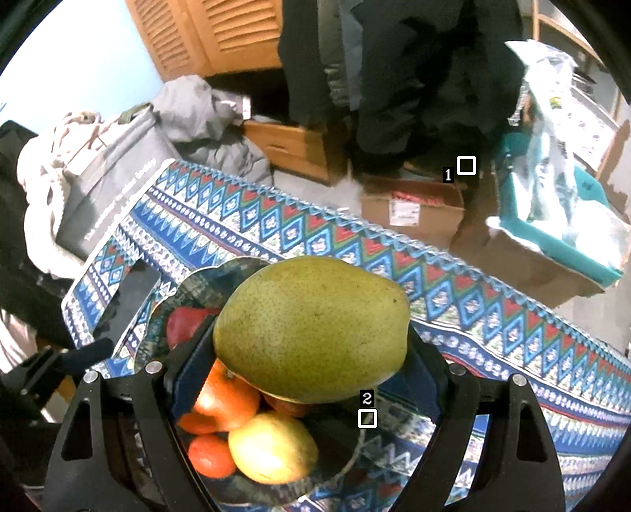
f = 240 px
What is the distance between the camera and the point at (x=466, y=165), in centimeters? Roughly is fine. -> Approx. 49 centimeters
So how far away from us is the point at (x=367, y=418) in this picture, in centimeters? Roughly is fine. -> Approx. 14 centimeters
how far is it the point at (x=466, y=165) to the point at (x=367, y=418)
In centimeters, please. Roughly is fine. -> Approx. 61 centimeters
